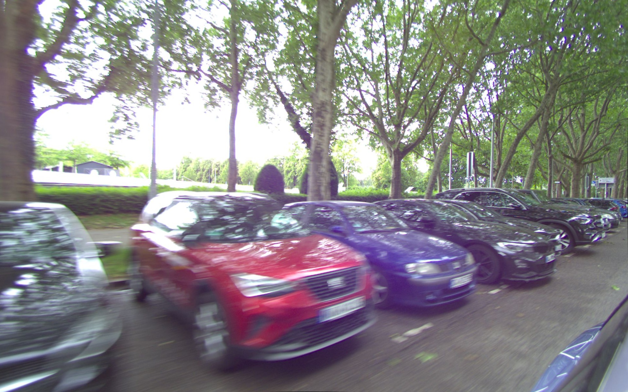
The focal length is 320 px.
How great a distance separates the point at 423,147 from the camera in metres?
40.1

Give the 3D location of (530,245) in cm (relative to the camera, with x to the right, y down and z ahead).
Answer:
(362, 83, 531)

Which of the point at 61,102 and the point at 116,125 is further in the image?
the point at 116,125

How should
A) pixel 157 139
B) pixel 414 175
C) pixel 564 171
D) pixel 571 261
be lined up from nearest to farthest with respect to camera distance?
pixel 571 261
pixel 157 139
pixel 564 171
pixel 414 175

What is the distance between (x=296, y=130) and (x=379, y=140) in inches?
565

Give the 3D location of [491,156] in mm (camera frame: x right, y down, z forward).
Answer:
(21327, -4014, 38196)

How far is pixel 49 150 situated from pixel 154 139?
60.0 m

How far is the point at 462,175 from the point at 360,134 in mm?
33660

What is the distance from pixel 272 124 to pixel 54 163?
65.3 meters

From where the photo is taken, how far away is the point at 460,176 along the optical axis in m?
56.7

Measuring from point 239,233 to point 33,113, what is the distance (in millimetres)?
10411

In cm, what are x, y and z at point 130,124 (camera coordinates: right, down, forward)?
(-920, -335, 1666)

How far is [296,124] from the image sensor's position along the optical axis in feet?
63.8

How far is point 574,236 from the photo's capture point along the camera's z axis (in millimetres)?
8427

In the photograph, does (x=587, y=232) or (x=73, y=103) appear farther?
(x=73, y=103)

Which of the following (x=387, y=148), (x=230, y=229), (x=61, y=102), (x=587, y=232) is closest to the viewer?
(x=230, y=229)

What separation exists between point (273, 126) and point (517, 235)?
21.8 metres

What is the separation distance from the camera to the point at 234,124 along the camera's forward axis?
1569 centimetres

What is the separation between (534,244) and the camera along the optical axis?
17.5 ft

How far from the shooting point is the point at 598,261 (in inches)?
288

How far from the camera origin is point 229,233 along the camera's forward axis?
4.77 meters

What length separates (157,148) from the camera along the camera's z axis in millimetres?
13353
